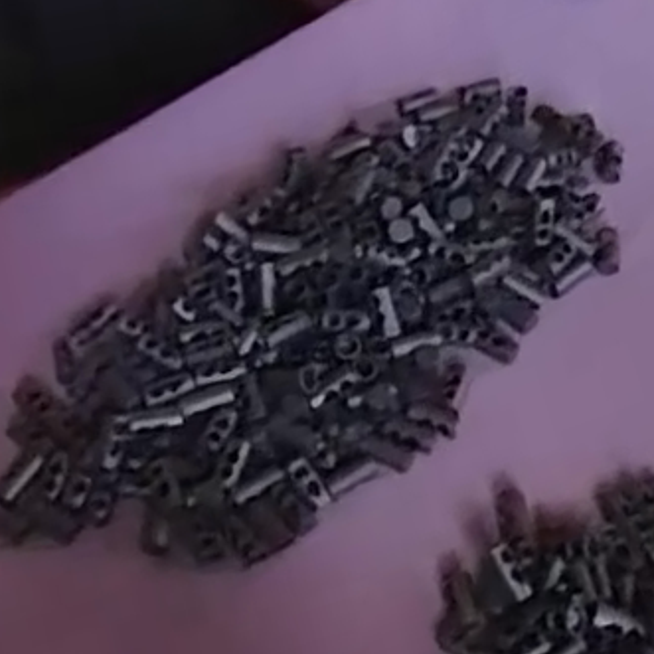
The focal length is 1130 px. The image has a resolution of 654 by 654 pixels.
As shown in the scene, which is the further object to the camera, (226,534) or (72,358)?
(72,358)

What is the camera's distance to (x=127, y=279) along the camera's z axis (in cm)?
43.6

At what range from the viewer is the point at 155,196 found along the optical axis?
46.2 cm

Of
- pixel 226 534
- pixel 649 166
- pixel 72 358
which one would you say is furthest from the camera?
pixel 649 166

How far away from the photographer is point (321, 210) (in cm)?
42.5

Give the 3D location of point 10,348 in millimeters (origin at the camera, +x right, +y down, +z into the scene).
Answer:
(-116, 8, 418)

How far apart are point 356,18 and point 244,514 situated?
10.48 inches

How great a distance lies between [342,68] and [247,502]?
0.219 metres

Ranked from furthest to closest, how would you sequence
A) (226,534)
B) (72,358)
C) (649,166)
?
(649,166), (72,358), (226,534)

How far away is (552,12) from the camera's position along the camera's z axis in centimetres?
54.0

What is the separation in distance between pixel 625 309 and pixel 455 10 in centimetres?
18.6

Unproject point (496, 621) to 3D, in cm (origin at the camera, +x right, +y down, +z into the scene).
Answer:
(5.3, 9.1, 34.7)

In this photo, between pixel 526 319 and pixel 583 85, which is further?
pixel 583 85

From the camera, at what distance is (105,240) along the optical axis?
0.448m

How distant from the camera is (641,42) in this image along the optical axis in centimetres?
52.9

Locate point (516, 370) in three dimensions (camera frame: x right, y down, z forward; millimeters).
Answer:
(70, 16, 411)

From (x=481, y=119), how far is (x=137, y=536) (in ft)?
0.732

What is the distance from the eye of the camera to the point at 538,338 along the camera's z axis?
41.8 centimetres

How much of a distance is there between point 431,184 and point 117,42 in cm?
37.2

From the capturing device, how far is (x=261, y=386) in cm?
39.0

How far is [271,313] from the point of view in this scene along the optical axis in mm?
404

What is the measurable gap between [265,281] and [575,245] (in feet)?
0.399

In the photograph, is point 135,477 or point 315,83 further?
point 315,83
